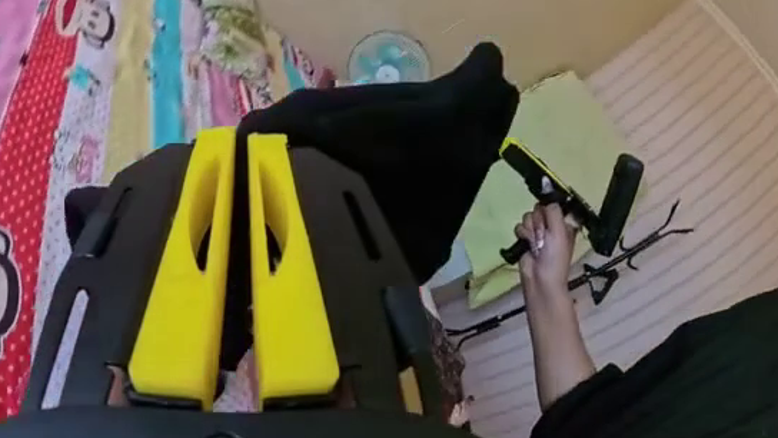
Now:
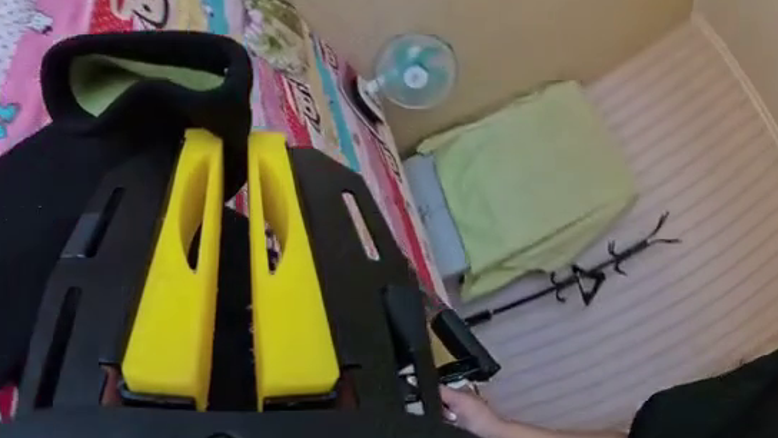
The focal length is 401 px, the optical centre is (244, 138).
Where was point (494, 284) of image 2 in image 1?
[500, 288]
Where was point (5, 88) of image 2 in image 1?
out of view
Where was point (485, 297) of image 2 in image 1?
[492, 302]
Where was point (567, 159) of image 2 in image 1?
[567, 152]
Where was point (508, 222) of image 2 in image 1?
[507, 221]
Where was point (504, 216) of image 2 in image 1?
[503, 215]
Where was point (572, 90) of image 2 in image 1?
[571, 82]
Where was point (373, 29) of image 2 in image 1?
[346, 32]
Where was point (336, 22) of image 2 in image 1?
[307, 27]
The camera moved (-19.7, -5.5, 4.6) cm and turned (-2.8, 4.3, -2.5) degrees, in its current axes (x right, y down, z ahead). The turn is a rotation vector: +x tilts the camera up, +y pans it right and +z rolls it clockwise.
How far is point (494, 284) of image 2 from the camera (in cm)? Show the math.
Match in image 1: (500, 288)
Lens distortion: too large to triangulate
Depth ≈ 173.8 cm
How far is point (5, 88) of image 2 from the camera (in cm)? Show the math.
Match in image 1: out of view, so can't triangulate
Depth ≈ 43.6 cm
